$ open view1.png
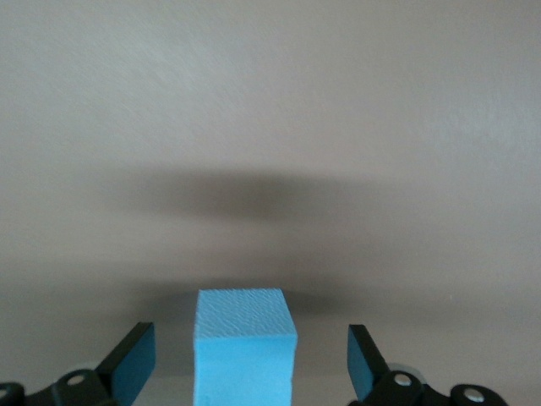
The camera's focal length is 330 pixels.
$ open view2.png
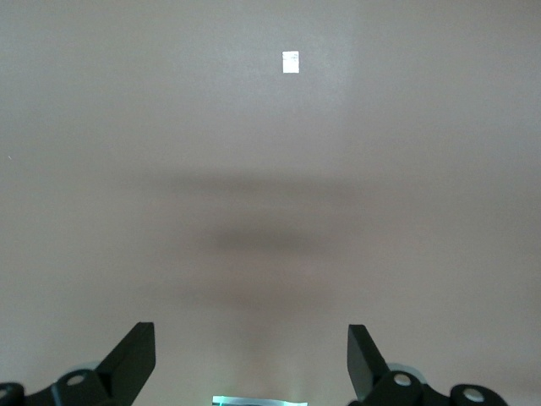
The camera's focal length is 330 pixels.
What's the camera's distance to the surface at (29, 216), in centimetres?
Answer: About 56.0 centimeters
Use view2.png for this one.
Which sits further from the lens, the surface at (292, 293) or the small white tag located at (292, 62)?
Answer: The surface at (292, 293)
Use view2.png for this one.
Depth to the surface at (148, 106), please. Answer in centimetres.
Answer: About 51.0 centimeters
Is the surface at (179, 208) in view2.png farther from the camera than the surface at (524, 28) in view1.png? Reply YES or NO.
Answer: YES
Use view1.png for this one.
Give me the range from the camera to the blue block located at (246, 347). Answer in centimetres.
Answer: About 18.5 centimeters
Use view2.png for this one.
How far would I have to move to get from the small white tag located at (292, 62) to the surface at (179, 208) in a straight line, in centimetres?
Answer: About 29.6 centimeters
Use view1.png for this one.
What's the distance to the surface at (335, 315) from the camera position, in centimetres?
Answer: About 25.7 centimeters
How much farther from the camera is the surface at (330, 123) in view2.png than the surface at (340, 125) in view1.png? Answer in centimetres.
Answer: 29.1 centimeters
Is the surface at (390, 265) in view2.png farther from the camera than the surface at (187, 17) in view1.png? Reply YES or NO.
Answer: YES
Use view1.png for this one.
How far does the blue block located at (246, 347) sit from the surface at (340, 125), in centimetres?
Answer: About 15.4 centimeters
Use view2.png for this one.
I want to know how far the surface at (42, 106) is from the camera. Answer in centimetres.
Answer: About 50.9 centimeters
